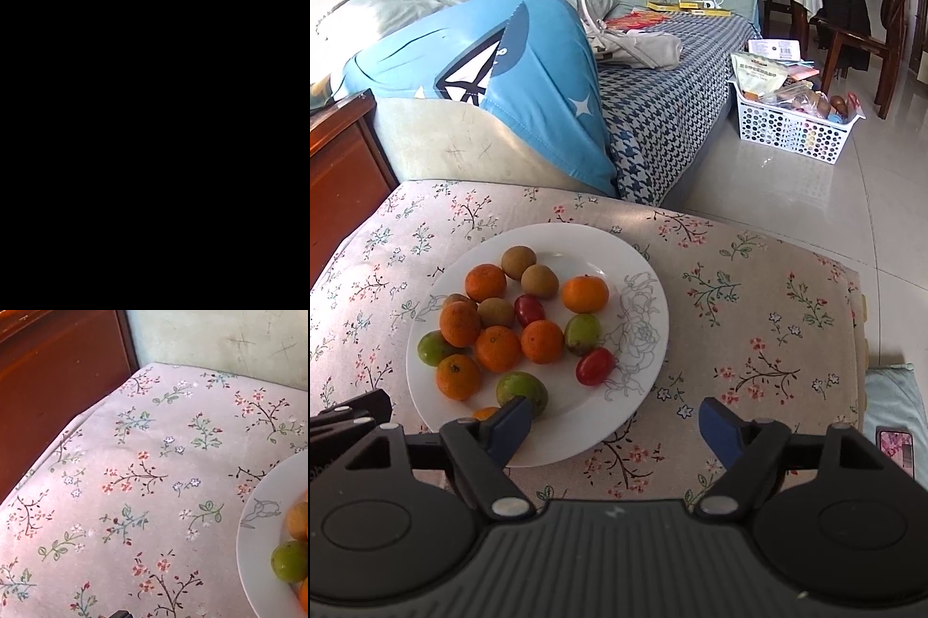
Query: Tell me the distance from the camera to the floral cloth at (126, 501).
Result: The floral cloth at (126, 501) lies at roughly 13.0 inches from the camera.
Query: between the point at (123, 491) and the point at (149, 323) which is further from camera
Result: Looking at the point at (123, 491) and the point at (149, 323), the one further back is the point at (149, 323).
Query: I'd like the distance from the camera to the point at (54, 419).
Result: The point at (54, 419) is at a depth of 16.2 inches.
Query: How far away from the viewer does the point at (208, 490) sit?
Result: The point at (208, 490) has a depth from the camera of 12.3 inches.
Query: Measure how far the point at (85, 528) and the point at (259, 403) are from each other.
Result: The estimated distance from the point at (259, 403) to the point at (85, 528) is 8.3 inches.
